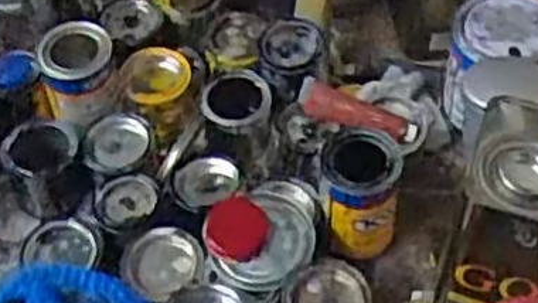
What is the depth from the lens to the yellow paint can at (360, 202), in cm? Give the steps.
Edges: (365, 129), (348, 258)
Physical size parallel to the image plane ≈ 12.4 cm
Size in pixels = √((365 − 348)² + (258 − 129)²) = 130 px
Focal length ≈ 890 px
Depth = focal length × physical size / size in pixels = 890 × 12.4 / 130 = 84.9 cm
